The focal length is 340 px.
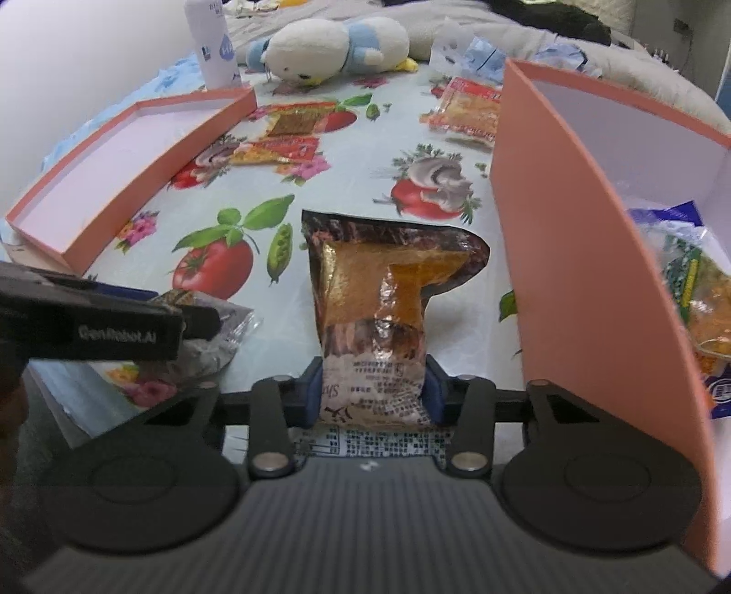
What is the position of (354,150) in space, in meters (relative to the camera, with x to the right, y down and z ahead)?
(-0.017, -0.139, 0.337)

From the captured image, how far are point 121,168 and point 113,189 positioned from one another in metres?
0.057

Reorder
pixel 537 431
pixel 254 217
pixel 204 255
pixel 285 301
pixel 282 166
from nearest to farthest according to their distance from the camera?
pixel 537 431 → pixel 285 301 → pixel 204 255 → pixel 254 217 → pixel 282 166

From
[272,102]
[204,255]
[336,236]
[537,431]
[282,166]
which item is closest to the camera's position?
[537,431]

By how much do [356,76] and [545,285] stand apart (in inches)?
19.53

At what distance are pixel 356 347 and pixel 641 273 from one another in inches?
3.89

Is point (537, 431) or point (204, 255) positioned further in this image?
point (204, 255)

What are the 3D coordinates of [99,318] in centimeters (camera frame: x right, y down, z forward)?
(-9.2, 1.2, 8.7)

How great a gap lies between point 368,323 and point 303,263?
126 mm

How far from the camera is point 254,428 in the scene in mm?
67

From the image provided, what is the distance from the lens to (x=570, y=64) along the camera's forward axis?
37.7cm

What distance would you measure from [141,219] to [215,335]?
204 millimetres

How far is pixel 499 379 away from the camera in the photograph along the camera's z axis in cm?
17.7

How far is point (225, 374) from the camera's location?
18.6 centimetres

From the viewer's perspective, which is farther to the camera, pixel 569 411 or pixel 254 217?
pixel 254 217

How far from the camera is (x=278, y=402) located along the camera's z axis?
3.15 inches

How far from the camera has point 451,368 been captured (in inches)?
7.23

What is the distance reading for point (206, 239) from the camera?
26.2 cm

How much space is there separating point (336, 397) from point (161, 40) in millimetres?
1855

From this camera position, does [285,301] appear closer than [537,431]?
No

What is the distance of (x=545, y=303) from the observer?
0.153 metres

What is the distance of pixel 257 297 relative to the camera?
0.727 feet

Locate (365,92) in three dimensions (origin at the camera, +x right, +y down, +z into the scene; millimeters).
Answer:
(-8, -278, 440)
